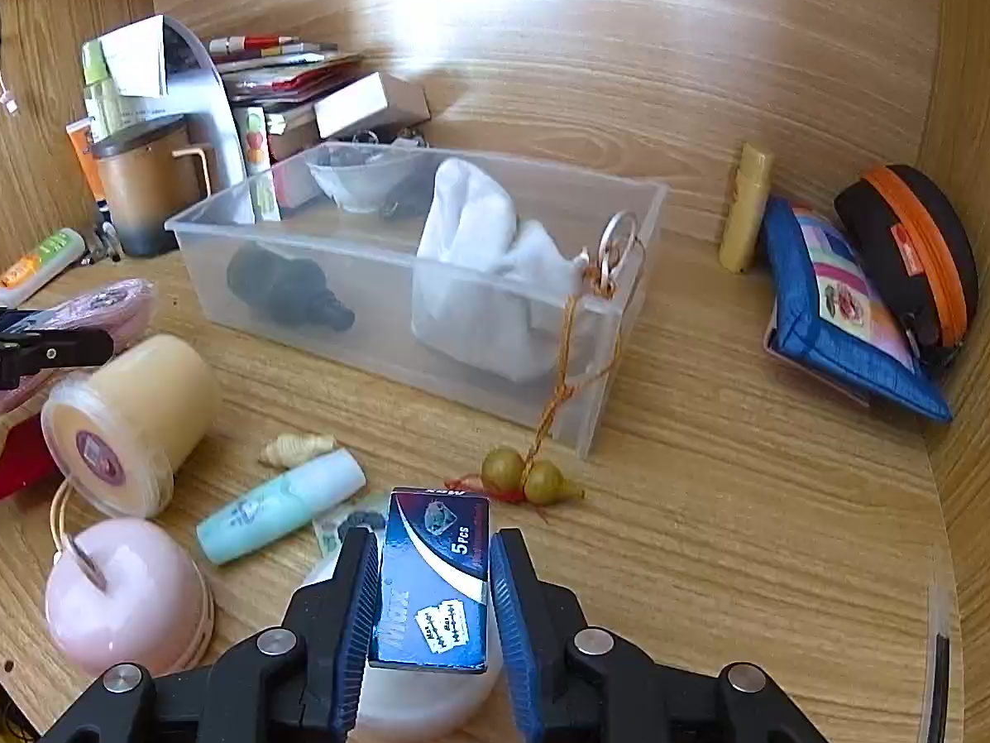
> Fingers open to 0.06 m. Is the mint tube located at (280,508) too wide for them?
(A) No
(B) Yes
A
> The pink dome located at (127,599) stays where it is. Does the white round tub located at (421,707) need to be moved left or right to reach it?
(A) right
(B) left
B
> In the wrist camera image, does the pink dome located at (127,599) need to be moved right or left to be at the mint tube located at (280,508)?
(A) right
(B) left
A
